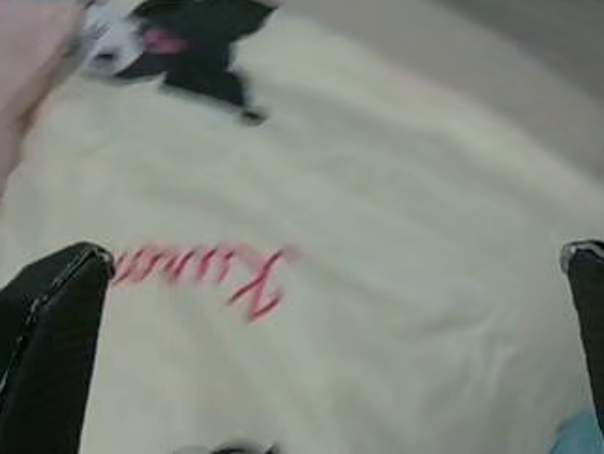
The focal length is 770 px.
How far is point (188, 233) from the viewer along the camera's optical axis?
0.479 meters

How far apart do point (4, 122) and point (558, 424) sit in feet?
1.349

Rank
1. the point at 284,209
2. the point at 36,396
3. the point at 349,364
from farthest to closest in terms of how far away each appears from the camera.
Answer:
the point at 284,209, the point at 349,364, the point at 36,396

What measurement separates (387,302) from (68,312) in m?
0.365

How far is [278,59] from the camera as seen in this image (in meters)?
0.576

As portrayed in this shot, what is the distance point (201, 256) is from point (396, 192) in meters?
0.131

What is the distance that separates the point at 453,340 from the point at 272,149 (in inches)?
6.75

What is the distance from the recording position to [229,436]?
16.15 inches

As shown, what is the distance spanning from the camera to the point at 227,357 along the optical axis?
17.02 inches

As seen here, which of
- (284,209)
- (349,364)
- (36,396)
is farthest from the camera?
(284,209)

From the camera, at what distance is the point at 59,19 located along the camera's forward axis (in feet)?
1.830

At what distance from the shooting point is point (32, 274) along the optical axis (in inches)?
3.76

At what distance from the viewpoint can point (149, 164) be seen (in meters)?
0.517

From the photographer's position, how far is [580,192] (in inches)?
20.05

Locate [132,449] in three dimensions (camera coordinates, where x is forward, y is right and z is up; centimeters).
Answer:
(40.4, -8.9, -11.7)

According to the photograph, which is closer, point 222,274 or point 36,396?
point 36,396

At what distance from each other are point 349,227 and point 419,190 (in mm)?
55

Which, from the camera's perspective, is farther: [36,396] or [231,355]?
[231,355]

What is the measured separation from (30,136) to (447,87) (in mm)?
301

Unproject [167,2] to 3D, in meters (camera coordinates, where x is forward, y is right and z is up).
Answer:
(0.650, -0.116, 0.192)

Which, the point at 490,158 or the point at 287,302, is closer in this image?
the point at 287,302

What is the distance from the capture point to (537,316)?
46.7cm

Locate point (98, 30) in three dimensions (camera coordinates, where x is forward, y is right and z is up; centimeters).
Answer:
(60.0, -16.2, 15.5)
